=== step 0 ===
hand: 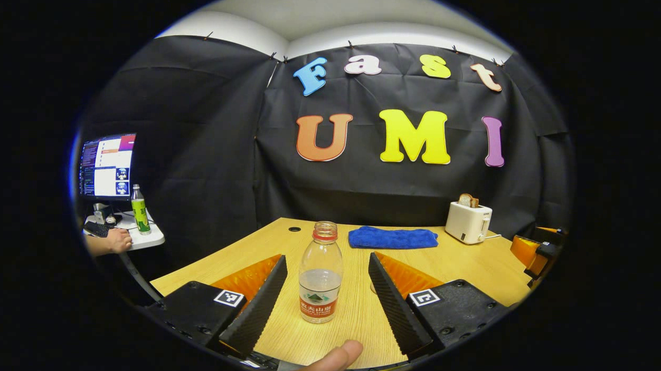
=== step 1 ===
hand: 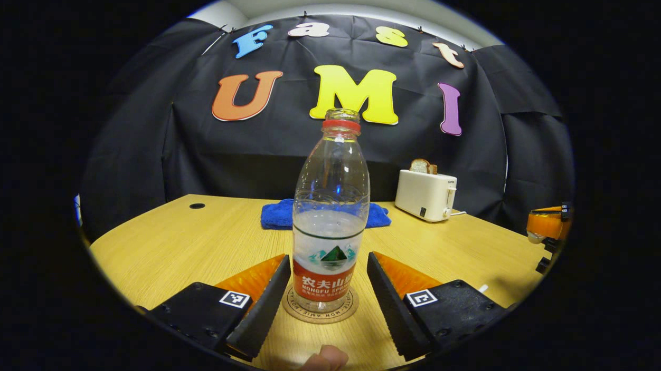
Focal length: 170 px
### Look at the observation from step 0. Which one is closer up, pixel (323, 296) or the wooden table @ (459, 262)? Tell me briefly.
Should be pixel (323, 296).

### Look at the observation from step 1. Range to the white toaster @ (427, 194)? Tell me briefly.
17.3 in or so.

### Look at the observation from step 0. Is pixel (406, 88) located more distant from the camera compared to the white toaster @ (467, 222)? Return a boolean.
True

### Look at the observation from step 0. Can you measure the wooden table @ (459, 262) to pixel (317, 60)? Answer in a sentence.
I get 57.5 in.

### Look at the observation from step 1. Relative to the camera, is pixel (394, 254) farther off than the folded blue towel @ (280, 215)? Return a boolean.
False

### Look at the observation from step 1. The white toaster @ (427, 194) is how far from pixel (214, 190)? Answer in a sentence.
I get 29.6 in.

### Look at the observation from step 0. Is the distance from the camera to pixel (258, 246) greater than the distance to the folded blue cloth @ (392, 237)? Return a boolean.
False

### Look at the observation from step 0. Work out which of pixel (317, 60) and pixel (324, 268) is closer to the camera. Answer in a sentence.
That's pixel (324, 268).

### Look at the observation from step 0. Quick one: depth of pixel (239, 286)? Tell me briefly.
About 3.2 in from the camera.

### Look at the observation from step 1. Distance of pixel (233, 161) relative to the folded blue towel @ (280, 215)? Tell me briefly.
Roughly 12.9 in in a straight line.

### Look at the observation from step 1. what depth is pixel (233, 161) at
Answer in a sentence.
It's 20.9 in away.

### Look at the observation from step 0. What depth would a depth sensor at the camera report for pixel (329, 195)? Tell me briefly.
Roughly 30.6 in from the viewpoint.

